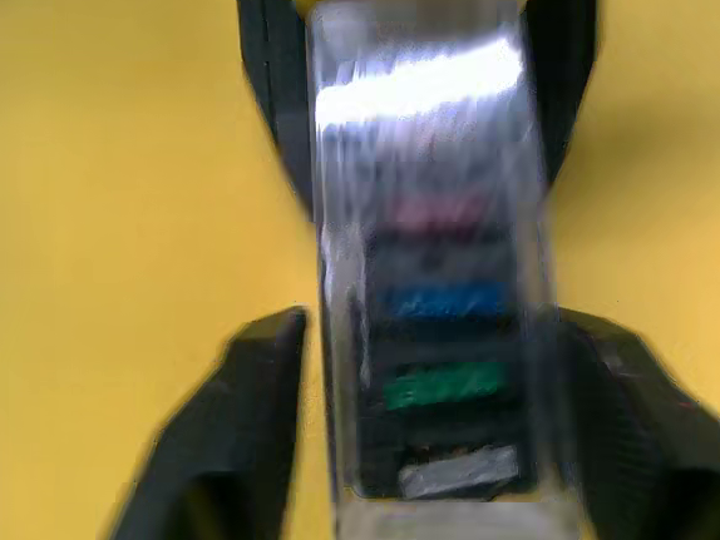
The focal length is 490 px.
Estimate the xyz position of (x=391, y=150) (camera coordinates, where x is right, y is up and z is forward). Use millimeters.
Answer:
(7, 25, 104)

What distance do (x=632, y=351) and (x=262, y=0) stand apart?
0.11 m

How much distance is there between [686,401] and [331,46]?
0.10 metres

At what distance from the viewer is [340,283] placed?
0.327 ft

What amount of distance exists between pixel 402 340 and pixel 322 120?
5.0cm

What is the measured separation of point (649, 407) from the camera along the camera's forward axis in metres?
0.06

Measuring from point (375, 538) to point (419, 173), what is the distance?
7.3cm

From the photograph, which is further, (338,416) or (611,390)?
(338,416)

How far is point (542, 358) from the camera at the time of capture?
9.0cm

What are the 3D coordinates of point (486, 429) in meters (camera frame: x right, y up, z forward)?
(0.024, -0.030, 0.091)

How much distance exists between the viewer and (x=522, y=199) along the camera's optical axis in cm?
10.2

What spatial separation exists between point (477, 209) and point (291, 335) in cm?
4.5

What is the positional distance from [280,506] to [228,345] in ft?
0.10

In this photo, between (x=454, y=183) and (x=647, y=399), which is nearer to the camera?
(x=647, y=399)

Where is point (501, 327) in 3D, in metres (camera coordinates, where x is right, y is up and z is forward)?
(0.027, -0.011, 0.093)

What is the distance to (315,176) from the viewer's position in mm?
118

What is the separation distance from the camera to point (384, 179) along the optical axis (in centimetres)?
10.4

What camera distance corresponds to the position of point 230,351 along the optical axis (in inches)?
3.36

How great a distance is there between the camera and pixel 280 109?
0.380 ft

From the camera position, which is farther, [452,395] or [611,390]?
[452,395]

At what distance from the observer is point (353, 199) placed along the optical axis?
0.340 feet
